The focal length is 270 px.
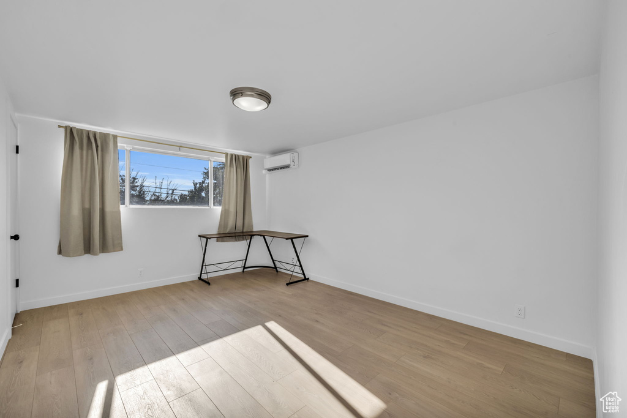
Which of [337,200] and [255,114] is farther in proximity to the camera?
[337,200]

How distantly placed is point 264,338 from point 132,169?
10.1 ft

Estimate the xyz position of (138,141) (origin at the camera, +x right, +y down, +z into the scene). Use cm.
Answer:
(-246, -95, 379)

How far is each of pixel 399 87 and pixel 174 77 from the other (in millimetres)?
1835

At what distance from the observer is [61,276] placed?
324 centimetres

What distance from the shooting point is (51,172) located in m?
3.16

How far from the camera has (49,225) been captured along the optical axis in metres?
3.17

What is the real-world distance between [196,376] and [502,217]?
2870mm

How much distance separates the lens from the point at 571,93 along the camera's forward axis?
2162 millimetres

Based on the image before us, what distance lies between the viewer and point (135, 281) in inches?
149

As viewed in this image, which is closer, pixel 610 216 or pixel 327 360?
pixel 610 216

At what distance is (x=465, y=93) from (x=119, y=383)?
3.52 meters

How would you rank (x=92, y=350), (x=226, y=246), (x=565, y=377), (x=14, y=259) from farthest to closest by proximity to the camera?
1. (x=226, y=246)
2. (x=14, y=259)
3. (x=92, y=350)
4. (x=565, y=377)

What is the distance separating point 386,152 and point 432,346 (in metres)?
2.19

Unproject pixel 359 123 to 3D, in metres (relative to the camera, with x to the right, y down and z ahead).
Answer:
(0.55, -1.04, 3.28)

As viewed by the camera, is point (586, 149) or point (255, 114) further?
point (255, 114)

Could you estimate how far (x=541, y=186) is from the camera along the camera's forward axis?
7.53 ft

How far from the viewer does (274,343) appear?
2.36 metres

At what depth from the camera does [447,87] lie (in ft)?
7.57

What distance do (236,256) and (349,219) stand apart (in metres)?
2.31

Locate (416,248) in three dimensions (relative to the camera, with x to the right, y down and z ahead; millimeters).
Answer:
(1194, 454, 3119)

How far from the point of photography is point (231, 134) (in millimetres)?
3721

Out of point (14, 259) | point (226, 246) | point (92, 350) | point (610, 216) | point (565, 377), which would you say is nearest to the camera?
point (610, 216)
